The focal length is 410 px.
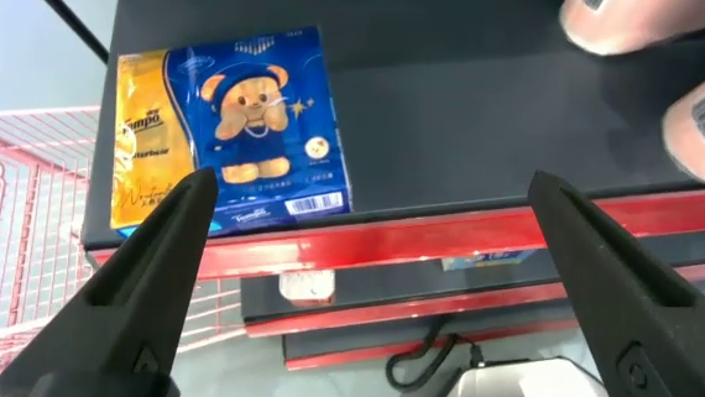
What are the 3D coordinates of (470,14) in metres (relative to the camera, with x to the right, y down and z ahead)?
(0.109, -0.170, 0.371)

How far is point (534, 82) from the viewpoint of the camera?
340 millimetres

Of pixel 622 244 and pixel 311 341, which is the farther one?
pixel 311 341

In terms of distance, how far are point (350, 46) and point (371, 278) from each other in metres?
0.437

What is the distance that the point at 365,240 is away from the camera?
30.2 cm

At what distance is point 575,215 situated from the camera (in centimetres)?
10.1

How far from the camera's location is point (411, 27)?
0.366 m

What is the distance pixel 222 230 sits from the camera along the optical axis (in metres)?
0.285

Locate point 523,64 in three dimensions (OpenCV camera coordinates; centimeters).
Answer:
(14.7, -11.5, 34.7)

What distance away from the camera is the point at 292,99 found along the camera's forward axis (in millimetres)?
278

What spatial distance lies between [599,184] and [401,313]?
467 millimetres

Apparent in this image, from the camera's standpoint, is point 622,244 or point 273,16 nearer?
point 622,244

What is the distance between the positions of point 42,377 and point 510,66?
0.368m

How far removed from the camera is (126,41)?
36.9 centimetres

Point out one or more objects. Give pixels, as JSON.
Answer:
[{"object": "cart", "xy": [0, 231]}]

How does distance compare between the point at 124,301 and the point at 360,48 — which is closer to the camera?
the point at 124,301

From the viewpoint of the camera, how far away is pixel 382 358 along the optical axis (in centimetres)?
111.5

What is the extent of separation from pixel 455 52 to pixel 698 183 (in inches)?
8.39
